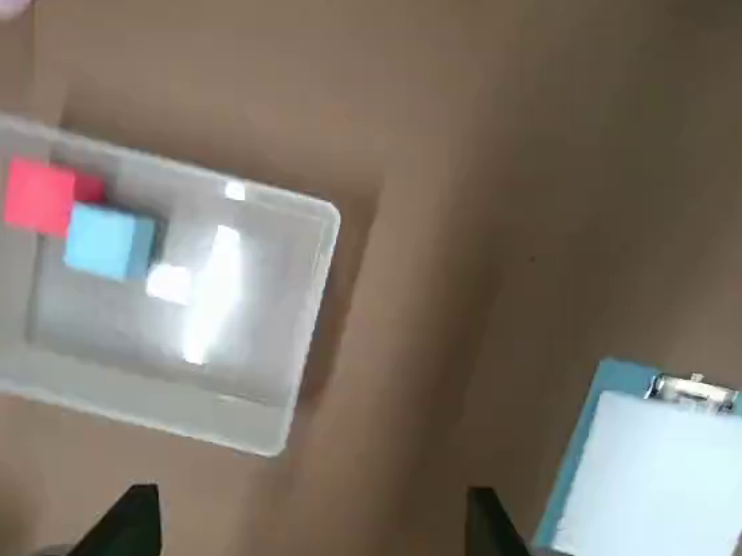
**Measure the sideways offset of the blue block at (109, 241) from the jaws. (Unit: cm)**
22.3 cm to the left or so.

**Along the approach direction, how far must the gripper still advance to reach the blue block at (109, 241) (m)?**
Something like 0.353 m.

